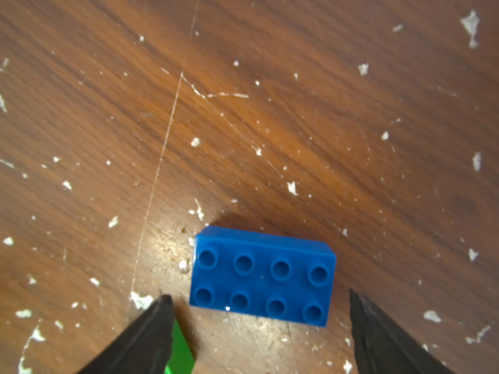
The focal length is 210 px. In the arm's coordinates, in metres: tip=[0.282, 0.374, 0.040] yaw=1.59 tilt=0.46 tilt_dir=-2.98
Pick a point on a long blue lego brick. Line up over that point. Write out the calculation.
Long blue lego brick: at (258, 274)
Spot straight below the gripper: (256, 308)
Offset right in the image: about 0.001 m
Offset up in the image: about 0.015 m
Image right, in the arm's axes = (cos(yaw), sin(yaw)) = (cos(1.59), sin(1.59)) = (-0.019, 1.000)
Image up, in the arm's axes = (-sin(yaw), cos(yaw)) = (-1.000, -0.019)
Move = offset right * image right + offset up * image up = 0.001 * (-0.019, 1.000) + 0.015 * (-1.000, -0.019) = (-0.015, 0.001) m
New position = tip + move = (0.282, 0.374) + (-0.015, 0.001) = (0.267, 0.375) m
Distance to move = sqrt((-0.015)^2 + 0.001^2) = 0.015 m
Lined up already (within 0.02 m)? 0.015 < 0.02, so yes
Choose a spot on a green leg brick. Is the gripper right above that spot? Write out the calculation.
Green leg brick: at (183, 361)
Spot straight below the gripper: (256, 308)
Offset right in the image: about -0.039 m
Offset up in the image: about -0.033 m
Image right, in the arm's axes = (cos(yaw), sin(yaw)) = (cos(1.59), sin(1.59)) = (-0.019, 1.000)
Image up, in the arm's axes = (-sin(yaw), cos(yaw)) = (-1.000, -0.019)
Move = offset right * image right + offset up * image up = -0.039 * (-0.019, 1.000) + (-0.033) * (-1.000, -0.019) = (0.034, -0.038) m
New position = tip + move = (0.282, 0.374) + (0.034, -0.038) = (0.316, 0.336) m
Distance to move = sqrt(0.034^2 + (-0.038)^2) = 0.051 m
Lined up (within 0.02 m)? 0.051 >= 0.02, so no
